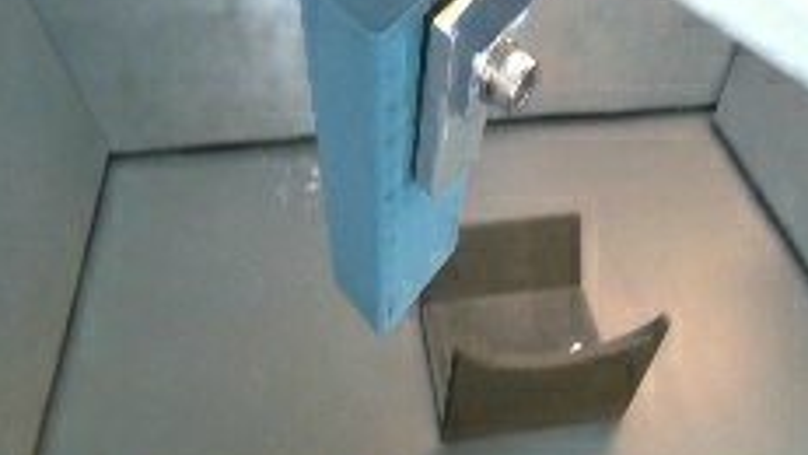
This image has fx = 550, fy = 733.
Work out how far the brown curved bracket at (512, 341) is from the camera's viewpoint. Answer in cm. 37.5
